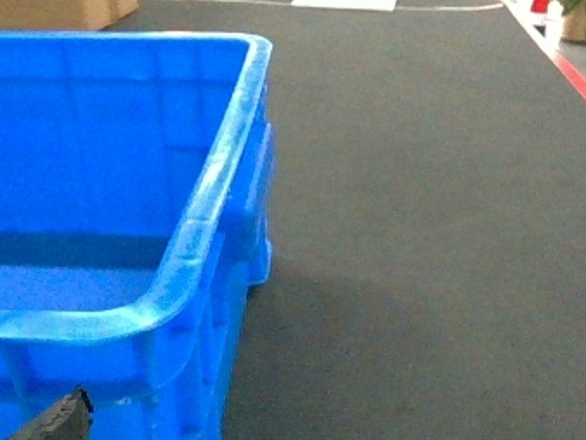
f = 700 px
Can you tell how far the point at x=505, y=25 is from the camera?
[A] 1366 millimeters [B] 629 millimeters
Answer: [A]
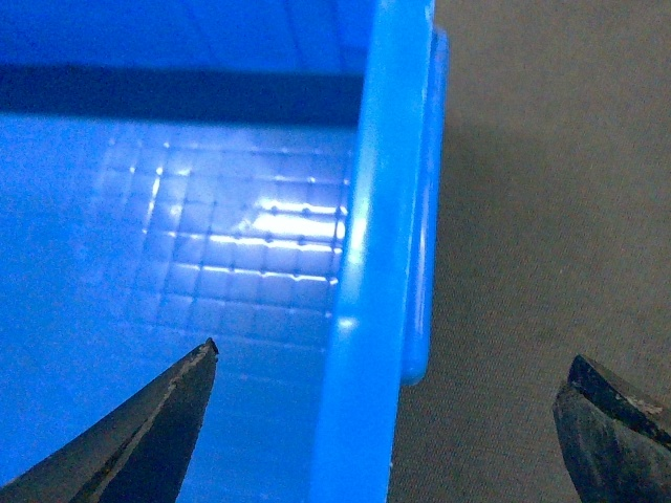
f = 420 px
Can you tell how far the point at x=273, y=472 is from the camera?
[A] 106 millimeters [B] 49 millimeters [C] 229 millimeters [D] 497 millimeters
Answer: [C]
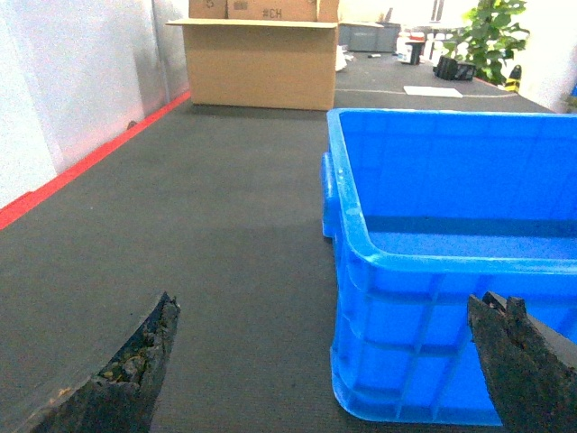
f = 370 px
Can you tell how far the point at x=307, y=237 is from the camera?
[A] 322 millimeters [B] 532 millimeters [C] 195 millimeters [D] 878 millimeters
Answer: [B]
